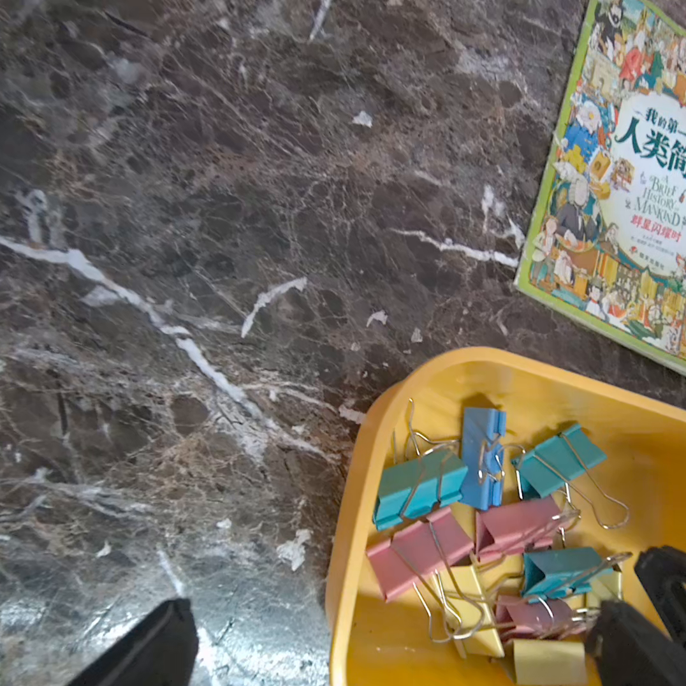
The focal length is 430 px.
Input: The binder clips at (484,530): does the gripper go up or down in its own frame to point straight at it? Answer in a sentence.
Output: In the tool frame, pointing straight at the binder clips at (484,530) requires the gripper to move down.
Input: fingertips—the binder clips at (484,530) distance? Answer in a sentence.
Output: The gap from the gripper tips to the binder clips at (484,530) is around 0.157 m.
